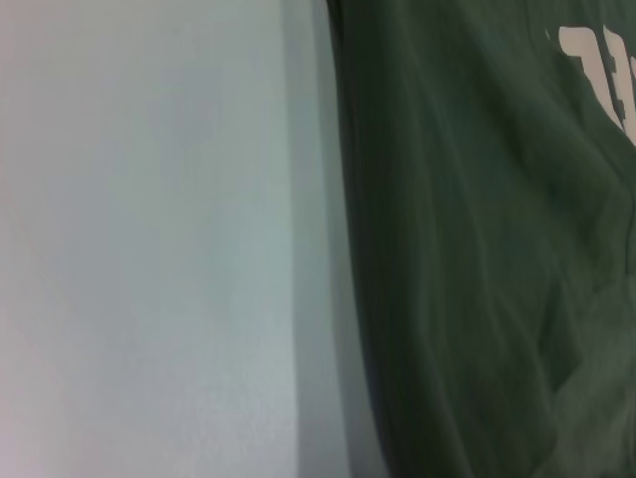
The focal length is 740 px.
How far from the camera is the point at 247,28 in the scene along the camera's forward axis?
169 mm

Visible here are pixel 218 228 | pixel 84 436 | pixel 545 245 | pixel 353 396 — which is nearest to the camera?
pixel 84 436

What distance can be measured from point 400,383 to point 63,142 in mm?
99

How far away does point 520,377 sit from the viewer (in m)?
0.214

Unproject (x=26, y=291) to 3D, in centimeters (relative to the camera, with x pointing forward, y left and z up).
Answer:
(12.2, 4.8, -0.9)

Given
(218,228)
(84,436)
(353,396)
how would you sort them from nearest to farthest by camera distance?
(84,436) → (218,228) → (353,396)

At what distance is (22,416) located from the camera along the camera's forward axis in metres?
0.119

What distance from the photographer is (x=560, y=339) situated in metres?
0.241

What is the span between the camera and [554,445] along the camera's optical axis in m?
0.233

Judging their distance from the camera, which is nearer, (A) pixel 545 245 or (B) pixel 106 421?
(B) pixel 106 421

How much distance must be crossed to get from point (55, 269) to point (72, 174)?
0.018 meters

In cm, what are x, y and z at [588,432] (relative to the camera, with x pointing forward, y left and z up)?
(26.0, -9.4, -6.7)

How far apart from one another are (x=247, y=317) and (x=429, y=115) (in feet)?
0.262

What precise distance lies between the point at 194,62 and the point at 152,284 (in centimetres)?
4.9

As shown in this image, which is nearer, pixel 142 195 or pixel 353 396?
pixel 142 195

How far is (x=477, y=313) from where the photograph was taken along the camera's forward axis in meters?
0.208

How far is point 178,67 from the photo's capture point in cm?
15.3

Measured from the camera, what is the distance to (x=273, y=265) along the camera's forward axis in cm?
16.4

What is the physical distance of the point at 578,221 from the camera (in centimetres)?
26.0

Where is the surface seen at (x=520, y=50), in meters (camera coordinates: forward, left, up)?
(0.250, -0.068, 0.063)

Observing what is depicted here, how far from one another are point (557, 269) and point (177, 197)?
151mm

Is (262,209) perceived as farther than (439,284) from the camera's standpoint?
No

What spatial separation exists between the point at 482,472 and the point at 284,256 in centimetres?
8.3
